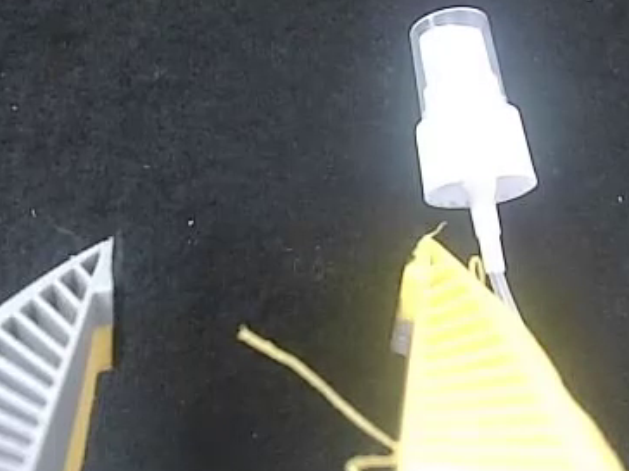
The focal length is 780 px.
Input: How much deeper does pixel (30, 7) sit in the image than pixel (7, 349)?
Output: approximately 68 mm
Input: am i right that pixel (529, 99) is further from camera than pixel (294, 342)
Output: yes
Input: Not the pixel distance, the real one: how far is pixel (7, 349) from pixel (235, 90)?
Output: approximately 93 mm
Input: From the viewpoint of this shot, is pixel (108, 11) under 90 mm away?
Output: no
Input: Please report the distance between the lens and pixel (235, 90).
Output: approximately 175 mm
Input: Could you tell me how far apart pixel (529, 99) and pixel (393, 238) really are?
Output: approximately 50 mm
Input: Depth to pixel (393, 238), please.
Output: approximately 176 mm
